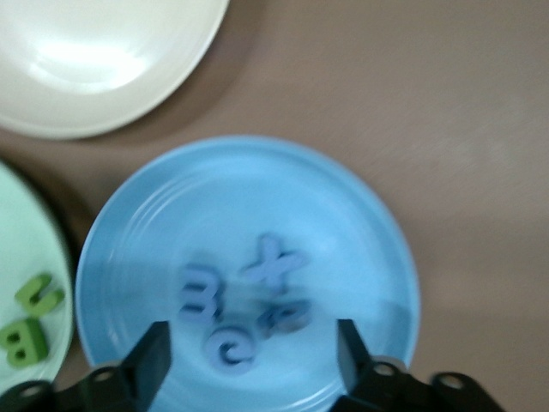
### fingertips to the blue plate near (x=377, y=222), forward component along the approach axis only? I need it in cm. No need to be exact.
3 centimetres

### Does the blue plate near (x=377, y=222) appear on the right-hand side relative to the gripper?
Yes

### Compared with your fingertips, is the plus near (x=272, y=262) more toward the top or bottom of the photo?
Top

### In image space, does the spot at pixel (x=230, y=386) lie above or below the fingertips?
Below

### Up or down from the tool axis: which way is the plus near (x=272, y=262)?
Up

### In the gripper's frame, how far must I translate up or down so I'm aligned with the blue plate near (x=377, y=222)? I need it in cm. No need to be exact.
5 centimetres up

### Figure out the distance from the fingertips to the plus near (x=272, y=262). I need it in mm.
47 millimetres

